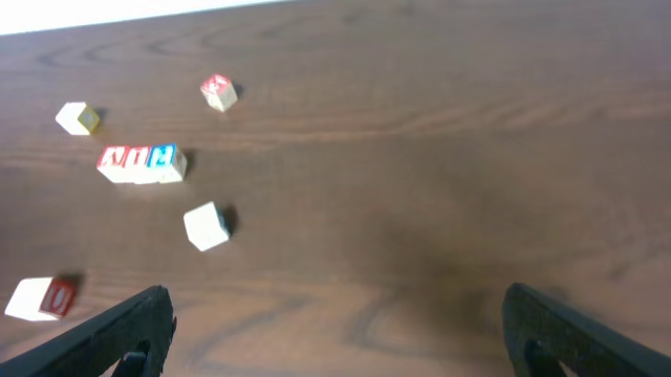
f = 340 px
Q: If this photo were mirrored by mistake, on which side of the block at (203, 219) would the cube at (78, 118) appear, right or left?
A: Right.
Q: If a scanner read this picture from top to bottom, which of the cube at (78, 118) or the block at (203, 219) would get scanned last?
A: The block.
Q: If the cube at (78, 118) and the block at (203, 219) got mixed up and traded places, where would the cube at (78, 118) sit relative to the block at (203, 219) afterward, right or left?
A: Right.
